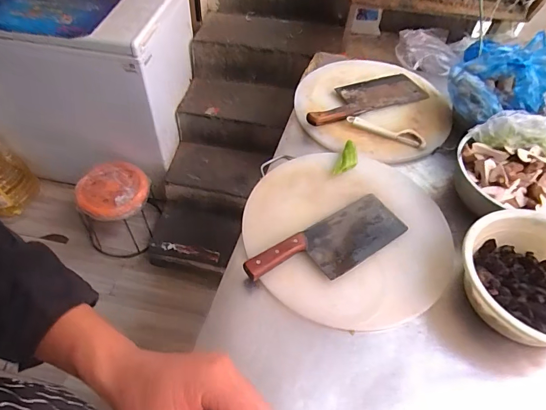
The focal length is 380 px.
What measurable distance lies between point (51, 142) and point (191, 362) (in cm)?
157.3

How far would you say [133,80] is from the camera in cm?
126.3

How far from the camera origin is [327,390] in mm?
548

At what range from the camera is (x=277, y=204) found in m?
0.732

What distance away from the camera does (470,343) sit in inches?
24.57

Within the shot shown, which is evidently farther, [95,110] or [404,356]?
[95,110]

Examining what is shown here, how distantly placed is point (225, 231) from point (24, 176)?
105.2cm

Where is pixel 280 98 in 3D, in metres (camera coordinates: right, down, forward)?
(0.030, -0.476, 1.702)

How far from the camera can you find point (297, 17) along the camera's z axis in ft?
5.567

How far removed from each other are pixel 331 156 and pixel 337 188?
0.082 meters

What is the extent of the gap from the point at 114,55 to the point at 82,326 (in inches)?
44.17

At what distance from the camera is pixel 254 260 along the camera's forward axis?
61.9 centimetres

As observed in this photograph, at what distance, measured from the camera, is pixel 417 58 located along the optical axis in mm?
1270

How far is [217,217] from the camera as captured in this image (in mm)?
1618

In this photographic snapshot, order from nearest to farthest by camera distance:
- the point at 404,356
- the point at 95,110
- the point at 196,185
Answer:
the point at 404,356
the point at 95,110
the point at 196,185

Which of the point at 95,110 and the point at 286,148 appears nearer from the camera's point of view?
the point at 286,148

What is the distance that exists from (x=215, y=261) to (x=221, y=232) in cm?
14.4

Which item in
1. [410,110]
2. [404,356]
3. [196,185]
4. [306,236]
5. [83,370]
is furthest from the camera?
[196,185]

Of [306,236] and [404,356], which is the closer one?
[404,356]

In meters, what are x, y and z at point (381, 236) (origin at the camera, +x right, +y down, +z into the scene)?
(0.195, 0.058, 0.703)

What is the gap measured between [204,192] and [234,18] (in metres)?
0.835

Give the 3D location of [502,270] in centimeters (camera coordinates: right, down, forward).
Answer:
(36.2, 10.3, 63.0)

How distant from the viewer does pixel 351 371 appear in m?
0.564
